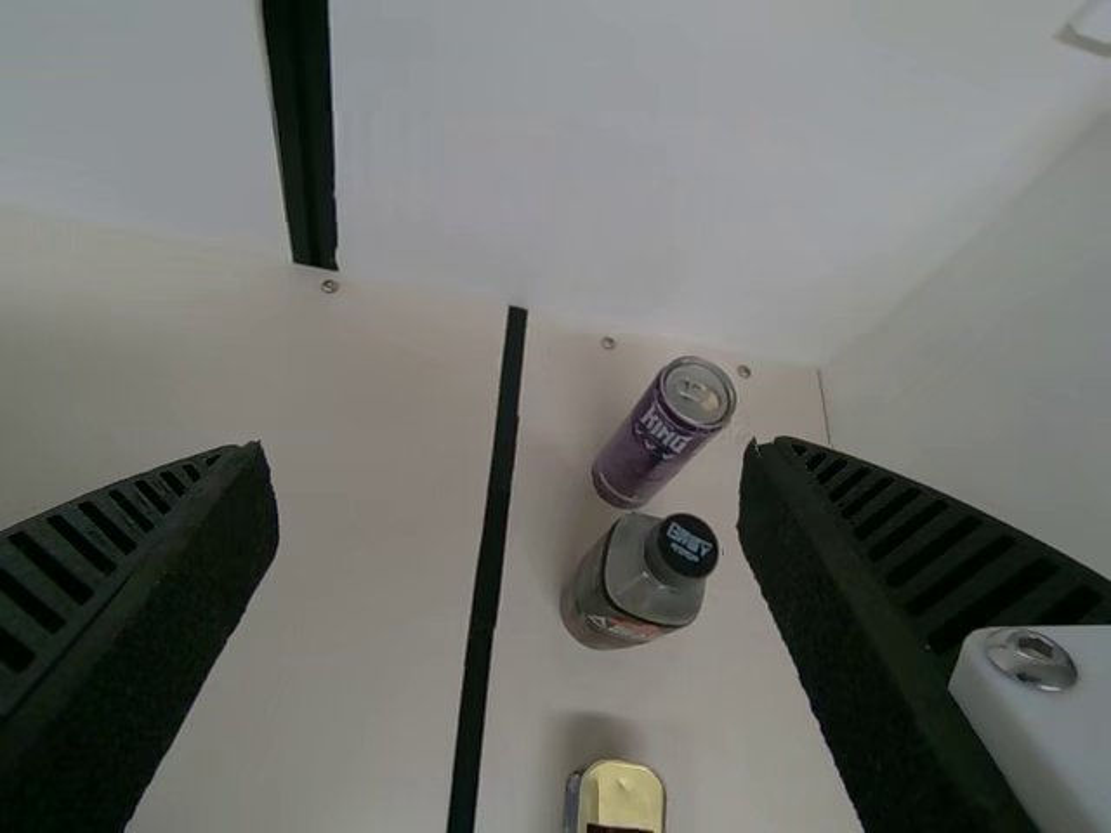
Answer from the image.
- the bottle at pixel x=634, y=590 distance from lens (m): 0.401
- true distance the purple can at pixel x=688, y=403 to the tin at pixel x=611, y=797 (m): 0.252
- width of the purple can at pixel x=688, y=403 (m): 0.052
